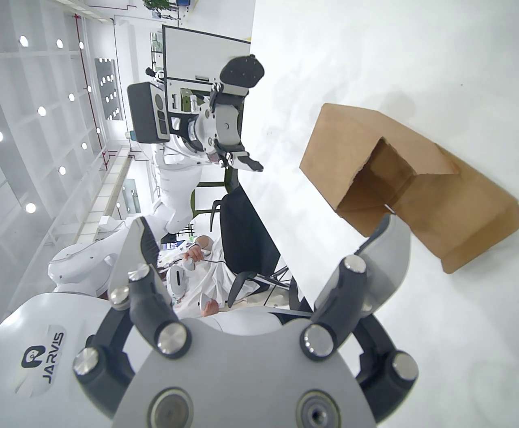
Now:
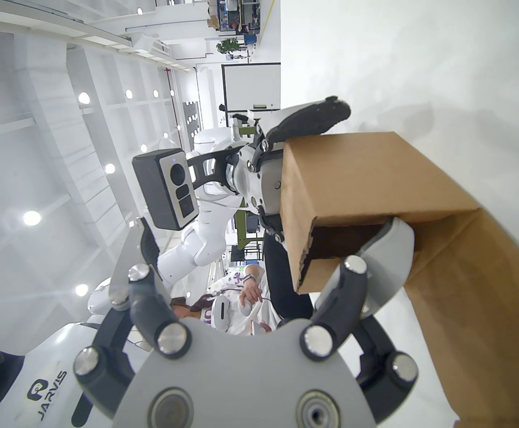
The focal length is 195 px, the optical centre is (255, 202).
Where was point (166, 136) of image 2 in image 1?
[72, 98]
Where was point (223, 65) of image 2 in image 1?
[164, 26]
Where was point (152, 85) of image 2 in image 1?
[55, 32]
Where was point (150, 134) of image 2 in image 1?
[50, 93]
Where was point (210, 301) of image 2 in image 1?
[163, 273]
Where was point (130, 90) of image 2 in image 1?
[26, 36]
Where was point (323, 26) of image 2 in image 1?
[304, 33]
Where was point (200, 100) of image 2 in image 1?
[118, 59]
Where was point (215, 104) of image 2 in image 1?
[137, 66]
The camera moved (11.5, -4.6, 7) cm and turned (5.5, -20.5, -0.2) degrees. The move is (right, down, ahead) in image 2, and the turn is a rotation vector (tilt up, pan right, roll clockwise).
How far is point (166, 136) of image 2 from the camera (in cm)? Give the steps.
Same point in image 1: (72, 98)
Lens distortion: too large to triangulate
Depth ~ 647.1 cm
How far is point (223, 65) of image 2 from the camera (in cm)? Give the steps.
Same point in image 1: (164, 26)
Lens distortion: too large to triangulate
Depth ~ 140.7 cm
